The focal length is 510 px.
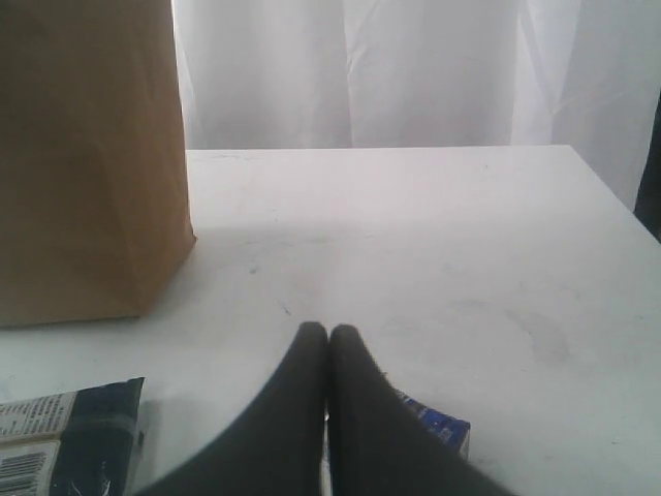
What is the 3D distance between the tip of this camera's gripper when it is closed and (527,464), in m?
0.22

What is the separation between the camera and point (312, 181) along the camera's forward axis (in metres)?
0.65

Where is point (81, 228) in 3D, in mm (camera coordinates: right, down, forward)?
(-175, 3, 362)

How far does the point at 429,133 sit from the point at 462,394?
1.636 ft

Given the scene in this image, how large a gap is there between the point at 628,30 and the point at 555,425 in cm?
56.0

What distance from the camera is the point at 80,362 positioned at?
1.264 feet

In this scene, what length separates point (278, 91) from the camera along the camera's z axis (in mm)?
760

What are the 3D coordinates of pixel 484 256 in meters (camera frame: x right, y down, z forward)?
(0.143, 0.029, 0.469)

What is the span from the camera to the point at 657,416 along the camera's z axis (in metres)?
0.30

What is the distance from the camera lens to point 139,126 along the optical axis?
38.9cm

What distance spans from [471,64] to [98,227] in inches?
21.42

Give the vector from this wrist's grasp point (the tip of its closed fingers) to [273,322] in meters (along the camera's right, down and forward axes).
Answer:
(-0.045, 0.046, 0.288)

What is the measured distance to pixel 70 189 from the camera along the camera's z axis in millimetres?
345

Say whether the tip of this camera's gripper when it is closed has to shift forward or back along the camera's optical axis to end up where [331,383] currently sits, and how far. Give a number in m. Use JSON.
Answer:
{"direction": "back", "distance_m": 0.026}

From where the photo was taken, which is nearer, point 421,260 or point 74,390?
point 74,390

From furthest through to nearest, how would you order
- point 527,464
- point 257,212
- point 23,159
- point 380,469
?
1. point 257,212
2. point 23,159
3. point 527,464
4. point 380,469

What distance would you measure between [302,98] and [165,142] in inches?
14.10

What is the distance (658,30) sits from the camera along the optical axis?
2.118 ft

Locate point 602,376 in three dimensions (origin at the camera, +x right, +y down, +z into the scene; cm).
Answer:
(17.9, 9.9, 33.6)

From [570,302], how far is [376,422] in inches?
14.76

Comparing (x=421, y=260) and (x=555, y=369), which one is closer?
(x=555, y=369)

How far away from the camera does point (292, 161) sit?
28.05 inches

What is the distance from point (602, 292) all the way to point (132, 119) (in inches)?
15.26

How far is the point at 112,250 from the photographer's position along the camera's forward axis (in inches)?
14.70

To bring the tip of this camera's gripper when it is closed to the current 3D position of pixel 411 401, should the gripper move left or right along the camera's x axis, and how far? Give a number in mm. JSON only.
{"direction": "right", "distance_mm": 48}

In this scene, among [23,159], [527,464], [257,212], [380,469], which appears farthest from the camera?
[257,212]
